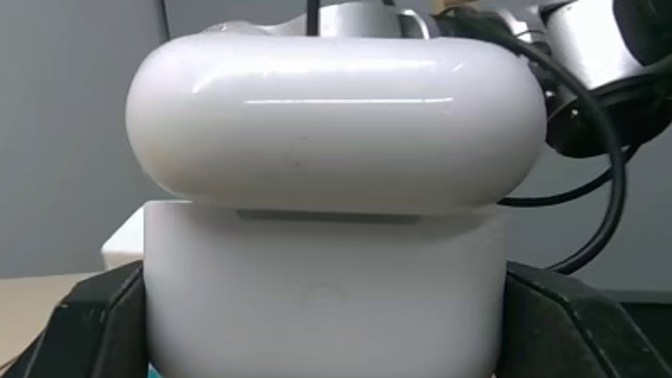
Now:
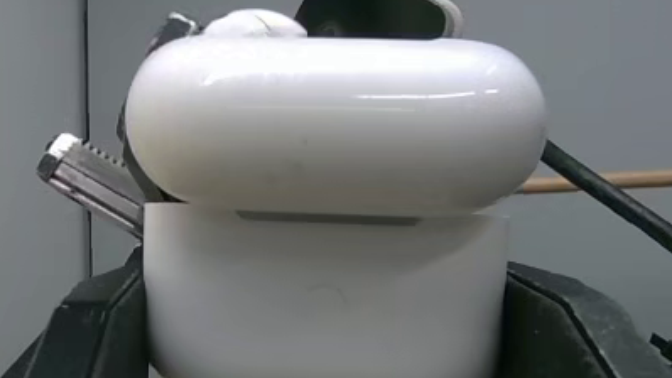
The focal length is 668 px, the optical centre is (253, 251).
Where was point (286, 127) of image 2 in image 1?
moved
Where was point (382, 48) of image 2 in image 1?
on the gripper
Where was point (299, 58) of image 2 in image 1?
on the gripper
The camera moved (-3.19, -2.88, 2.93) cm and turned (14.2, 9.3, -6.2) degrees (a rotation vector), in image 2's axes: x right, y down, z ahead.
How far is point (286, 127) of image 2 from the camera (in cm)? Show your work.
Match in image 1: it moved, so can't triangulate
Depth: about 7.3 cm
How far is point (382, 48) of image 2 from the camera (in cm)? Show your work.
Match in image 1: it moves with the camera, so can't triangulate
Depth: about 7.5 cm
